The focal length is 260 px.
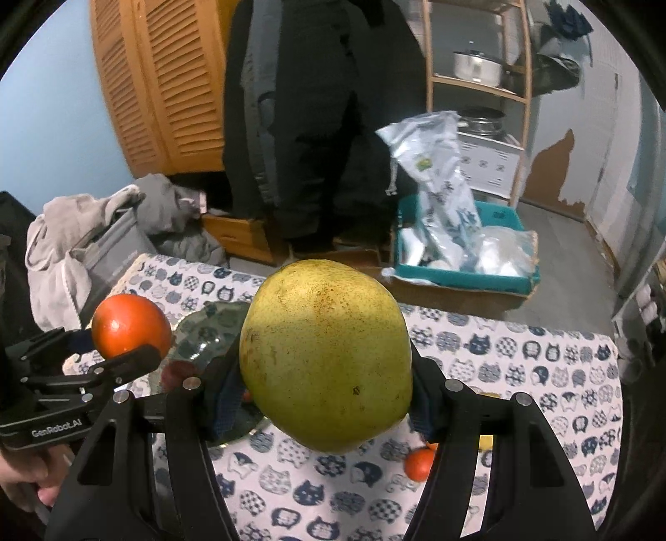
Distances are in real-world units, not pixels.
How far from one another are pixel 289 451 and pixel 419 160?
0.527m

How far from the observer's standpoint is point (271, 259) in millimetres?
978

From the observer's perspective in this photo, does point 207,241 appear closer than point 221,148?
No

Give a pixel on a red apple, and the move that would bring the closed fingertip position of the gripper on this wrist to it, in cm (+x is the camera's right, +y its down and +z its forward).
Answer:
(177, 373), offset (-20.9, 11.3, 17.8)

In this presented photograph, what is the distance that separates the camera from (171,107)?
0.623 meters

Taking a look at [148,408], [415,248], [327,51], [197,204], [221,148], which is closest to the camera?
[148,408]

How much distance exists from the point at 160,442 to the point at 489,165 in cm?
93.9

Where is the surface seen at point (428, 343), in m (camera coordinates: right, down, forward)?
(0.161, 0.112, 0.352)

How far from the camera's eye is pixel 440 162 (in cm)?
50.0

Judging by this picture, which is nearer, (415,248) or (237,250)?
(415,248)

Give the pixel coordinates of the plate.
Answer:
(208, 329)

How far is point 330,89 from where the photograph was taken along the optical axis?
0.433 m

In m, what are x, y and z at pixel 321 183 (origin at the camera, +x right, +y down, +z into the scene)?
(-0.002, -0.202, 0.584)

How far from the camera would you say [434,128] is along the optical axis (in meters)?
0.460

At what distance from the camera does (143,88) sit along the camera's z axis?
0.573 metres

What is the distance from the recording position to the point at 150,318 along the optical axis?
0.142 metres

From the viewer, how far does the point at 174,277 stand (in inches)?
20.24

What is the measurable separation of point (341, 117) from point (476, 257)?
1.369ft

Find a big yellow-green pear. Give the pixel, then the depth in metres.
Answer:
[327, 354], 0.066 metres
